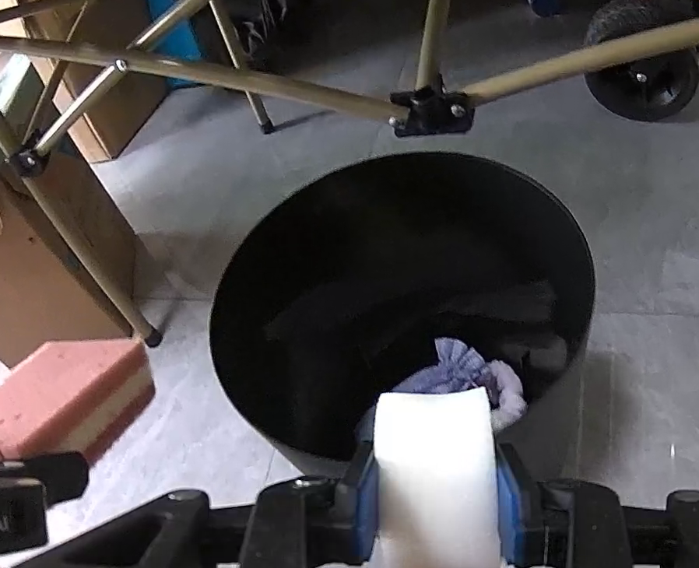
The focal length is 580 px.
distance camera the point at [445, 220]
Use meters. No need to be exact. Roughly 0.42 meters from the viewpoint.
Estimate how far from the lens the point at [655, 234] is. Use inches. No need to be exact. Maybe 24 inches.
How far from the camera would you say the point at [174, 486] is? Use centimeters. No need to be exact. Its depth is about 59 centimeters.
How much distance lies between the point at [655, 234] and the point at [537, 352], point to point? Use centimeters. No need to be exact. Best guess: 29 centimeters.
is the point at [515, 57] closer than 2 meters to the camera Yes
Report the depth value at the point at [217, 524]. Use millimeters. About 89 millimeters.
